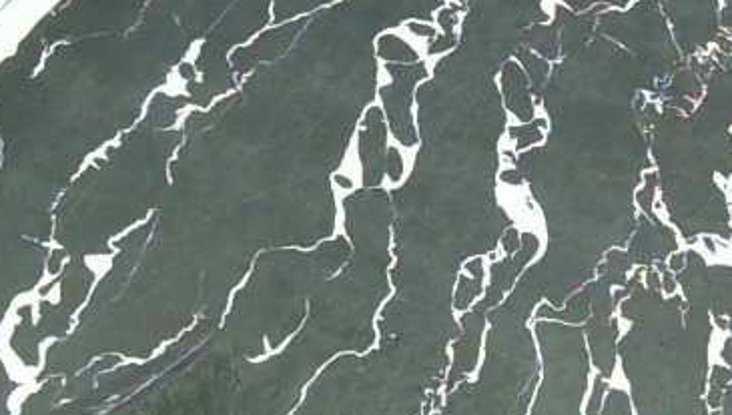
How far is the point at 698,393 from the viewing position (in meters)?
0.284

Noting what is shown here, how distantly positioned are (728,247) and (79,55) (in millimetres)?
242

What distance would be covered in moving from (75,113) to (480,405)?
163 mm

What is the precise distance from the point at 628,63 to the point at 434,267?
0.129 metres

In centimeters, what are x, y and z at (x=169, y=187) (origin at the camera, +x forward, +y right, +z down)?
(29.5, -6.2, -0.6)

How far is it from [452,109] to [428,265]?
6.5cm

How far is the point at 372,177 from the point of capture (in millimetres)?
307

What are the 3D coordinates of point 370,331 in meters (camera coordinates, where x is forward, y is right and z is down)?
(0.280, 0.002, 0.040)

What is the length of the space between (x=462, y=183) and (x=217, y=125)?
0.086m

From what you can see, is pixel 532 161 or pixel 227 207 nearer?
pixel 227 207

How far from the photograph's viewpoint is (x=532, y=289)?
0.295 meters

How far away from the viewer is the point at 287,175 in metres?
0.303

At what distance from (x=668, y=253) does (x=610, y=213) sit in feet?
0.086

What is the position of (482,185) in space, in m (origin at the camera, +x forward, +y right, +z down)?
(0.311, 0.043, -0.008)

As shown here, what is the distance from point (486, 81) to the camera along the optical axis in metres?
0.333

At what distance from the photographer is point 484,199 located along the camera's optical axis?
309 mm

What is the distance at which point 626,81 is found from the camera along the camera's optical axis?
34.4 centimetres

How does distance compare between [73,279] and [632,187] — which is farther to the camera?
[632,187]

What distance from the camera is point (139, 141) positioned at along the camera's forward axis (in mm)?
301

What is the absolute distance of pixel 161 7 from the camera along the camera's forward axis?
329mm
